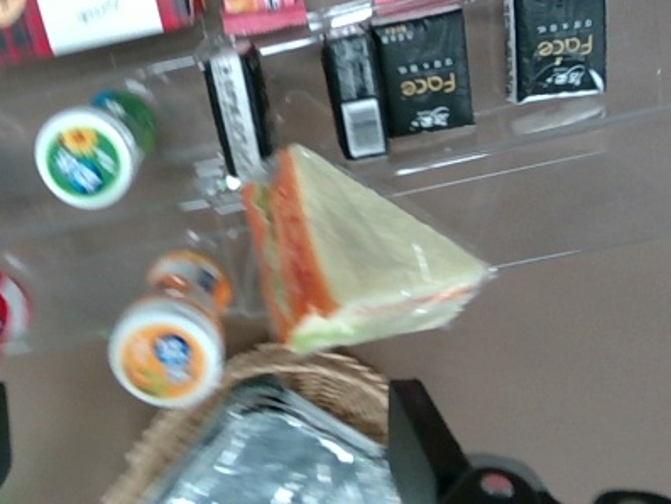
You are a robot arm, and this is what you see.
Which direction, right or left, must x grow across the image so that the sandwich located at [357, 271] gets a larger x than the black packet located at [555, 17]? Left
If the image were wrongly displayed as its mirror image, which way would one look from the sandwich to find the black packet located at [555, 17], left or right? Left
